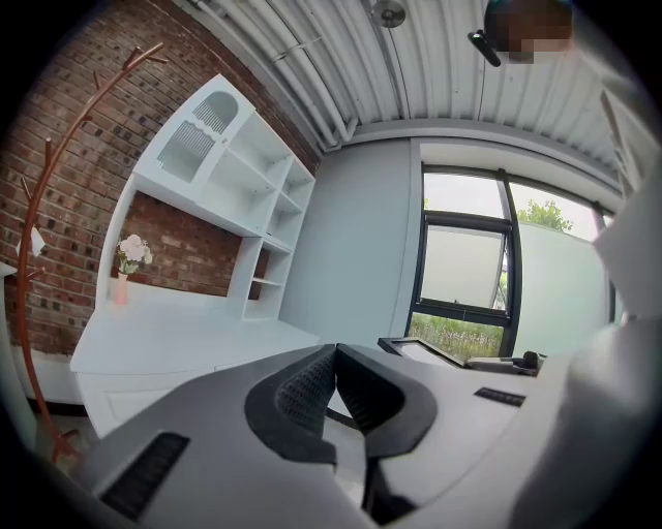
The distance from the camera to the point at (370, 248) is 123.6 cm.
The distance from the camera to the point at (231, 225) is 78.0 cm.
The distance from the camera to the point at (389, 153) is 138.3 cm.
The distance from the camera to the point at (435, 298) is 127.1 cm.
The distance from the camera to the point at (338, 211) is 145.5 cm.
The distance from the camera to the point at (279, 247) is 102.7 cm.
